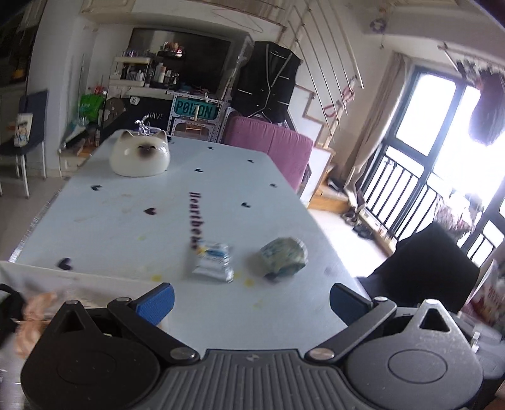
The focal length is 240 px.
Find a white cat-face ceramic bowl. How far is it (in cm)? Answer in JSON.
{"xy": [140, 154], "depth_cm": 54.1}
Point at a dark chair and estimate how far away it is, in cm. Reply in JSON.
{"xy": [423, 265], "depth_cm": 92.6}
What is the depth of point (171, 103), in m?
1.617
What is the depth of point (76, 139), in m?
1.547
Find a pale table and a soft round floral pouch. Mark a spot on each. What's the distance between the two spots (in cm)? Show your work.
Pale table: pixel (126, 227), depth ≈ 41.3 cm
Soft round floral pouch: pixel (285, 254), depth ≈ 44.9 cm
Offset in the image plane ≈ 31.1 cm
Depth offset = 44.9 − 41.3 = 3.6 cm
Distance = √(offset in the image plane² + depth offset²) = √(31.1² + 3.6²) = 31.3 cm
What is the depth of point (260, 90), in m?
1.619
